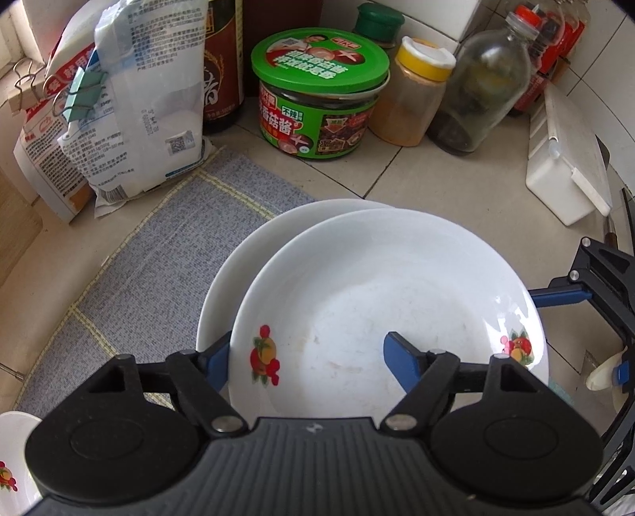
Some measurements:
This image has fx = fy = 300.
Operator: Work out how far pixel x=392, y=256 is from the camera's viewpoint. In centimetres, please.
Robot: about 16.2cm
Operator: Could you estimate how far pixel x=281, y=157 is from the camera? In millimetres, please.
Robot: about 231mm
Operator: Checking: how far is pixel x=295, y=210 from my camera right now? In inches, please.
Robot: about 6.7in
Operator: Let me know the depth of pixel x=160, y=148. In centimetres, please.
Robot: about 17.2cm
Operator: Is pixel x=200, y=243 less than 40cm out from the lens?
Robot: yes
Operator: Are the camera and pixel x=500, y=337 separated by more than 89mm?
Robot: yes
